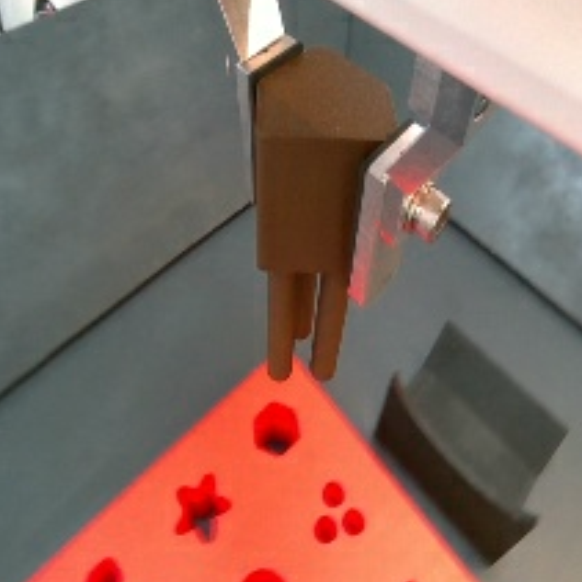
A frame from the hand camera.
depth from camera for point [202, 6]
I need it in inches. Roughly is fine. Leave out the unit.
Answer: 19
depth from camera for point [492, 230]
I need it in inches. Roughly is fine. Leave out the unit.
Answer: 19
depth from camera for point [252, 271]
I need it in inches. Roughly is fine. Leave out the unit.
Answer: 19
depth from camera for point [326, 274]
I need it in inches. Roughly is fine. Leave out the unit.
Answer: 6
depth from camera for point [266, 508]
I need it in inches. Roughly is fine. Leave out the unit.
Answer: 12
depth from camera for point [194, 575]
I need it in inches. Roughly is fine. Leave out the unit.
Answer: 11
